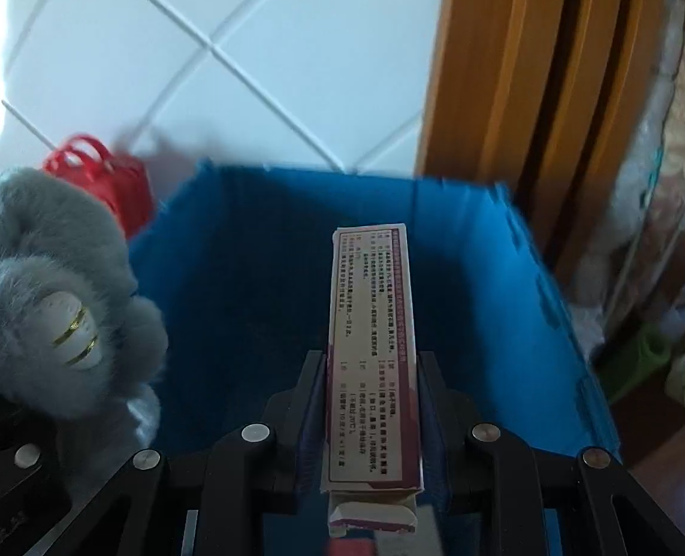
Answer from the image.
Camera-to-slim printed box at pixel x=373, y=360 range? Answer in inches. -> 4.3 in
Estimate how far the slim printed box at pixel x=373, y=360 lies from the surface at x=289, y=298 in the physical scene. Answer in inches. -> 18.8 in
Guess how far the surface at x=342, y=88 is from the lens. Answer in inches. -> 24.9 in
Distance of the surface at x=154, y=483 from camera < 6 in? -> Yes
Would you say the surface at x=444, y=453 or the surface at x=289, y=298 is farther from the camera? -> The surface at x=289, y=298
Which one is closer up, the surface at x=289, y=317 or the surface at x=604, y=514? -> The surface at x=604, y=514
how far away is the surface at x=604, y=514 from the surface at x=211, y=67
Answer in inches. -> 28.5 in
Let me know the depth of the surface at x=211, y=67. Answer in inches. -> 21.9 in
